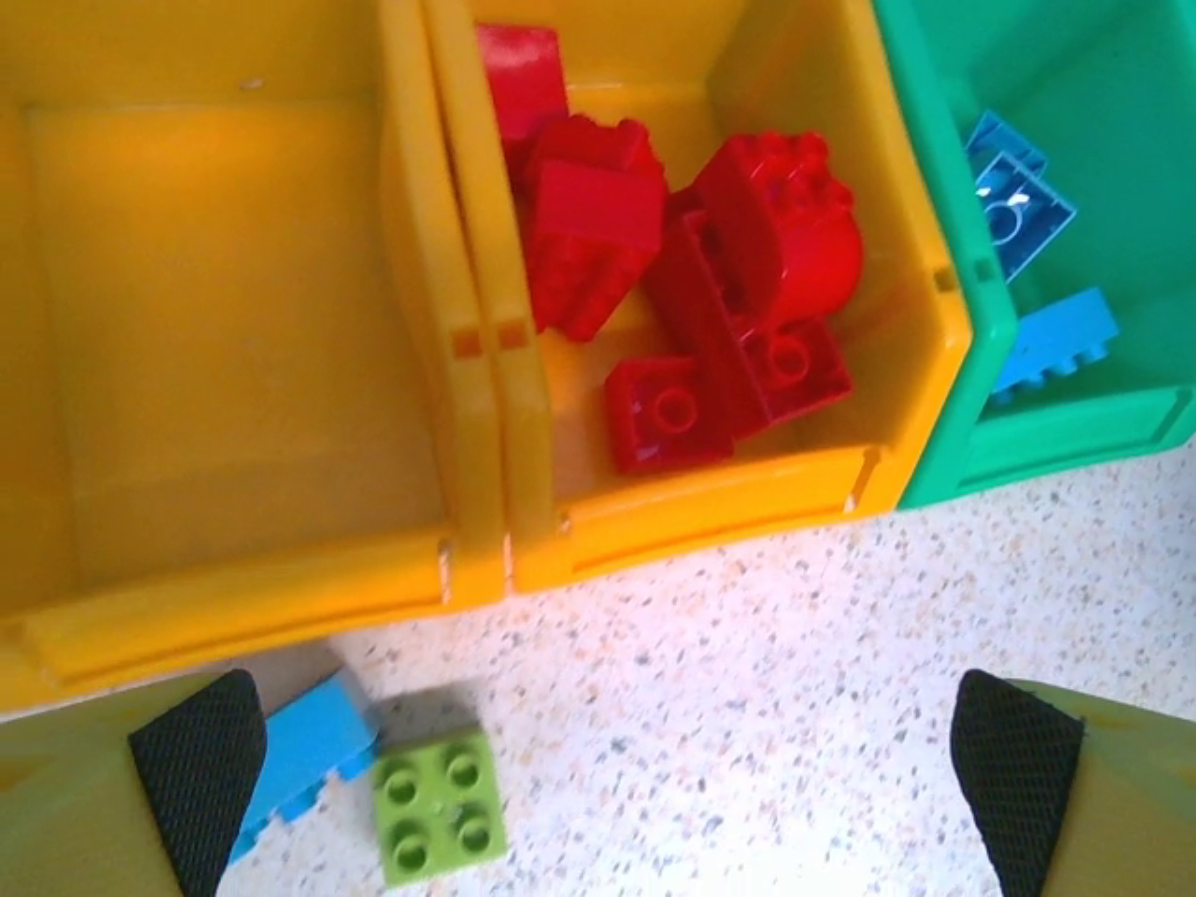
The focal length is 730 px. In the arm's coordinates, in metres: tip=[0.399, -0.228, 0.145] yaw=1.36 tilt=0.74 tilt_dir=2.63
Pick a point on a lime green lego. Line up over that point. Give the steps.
Lime green lego: at (438, 804)
Where the gripper would land: (496, 658)
Error right in the picture ≈ -0.016 m
Error up in the picture ≈ -0.036 m
Picture right, in the arm's axes = (cos(yaw), sin(yaw)) = (cos(1.36), sin(1.36)) = (0.209, 0.978)
Picture up, in the arm's axes = (-sin(yaw), cos(yaw)) = (-0.978, 0.209)
Move = error right * picture right + error up * picture up = -0.016 * (0.209, 0.978) + (-0.036) * (-0.978, 0.209) = (0.032, -0.023) m
Goal = tip + move = (0.399, -0.228) + (0.032, -0.023) = (0.431, -0.251) m
Distance to move = sqrt(0.032^2 + (-0.023)^2) = 0.039 m
Lined up already (within 0.02 m)? 0.039 >= 0.02, so no
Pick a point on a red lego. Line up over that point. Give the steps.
Red lego: at (666, 421)
Where the gripper would land: (496, 658)
Error right in the picture ≈ 0.045 m
Error up in the picture ≈ 0.070 m
Picture right, in the arm's axes = (cos(yaw), sin(yaw)) = (cos(1.36), sin(1.36)) = (0.209, 0.978)
Picture up, in the arm's axes = (-sin(yaw), cos(yaw)) = (-0.978, 0.209)
Move = error right * picture right + error up * picture up = 0.045 * (0.209, 0.978) + 0.070 * (-0.978, 0.209) = (-0.059, 0.059) m
Goal = tip + move = (0.399, -0.228) + (-0.059, 0.059) = (0.340, -0.169) m
Distance to move = sqrt((-0.059)^2 + 0.059^2) = 0.083 m
Lined up already (within 0.02 m)? 0.083 >= 0.02, so no
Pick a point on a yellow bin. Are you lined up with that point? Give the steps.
Yellow bin: at (703, 70)
Where the gripper would land: (496, 658)
Error right in the picture ≈ 0.066 m
Error up in the picture ≈ 0.204 m
Picture right, in the arm's axes = (cos(yaw), sin(yaw)) = (cos(1.36), sin(1.36)) = (0.209, 0.978)
Picture up, in the arm's axes = (-sin(yaw), cos(yaw)) = (-0.978, 0.209)
Move = error right * picture right + error up * picture up = 0.066 * (0.209, 0.978) + 0.204 * (-0.978, 0.209) = (-0.186, 0.107) m
Goal = tip + move = (0.399, -0.228) + (-0.186, 0.107) = (0.213, -0.121) m
Distance to move = sqrt((-0.186)^2 + 0.107^2) = 0.215 m
Lined up (within 0.02 m)? 0.215 >= 0.02, so no
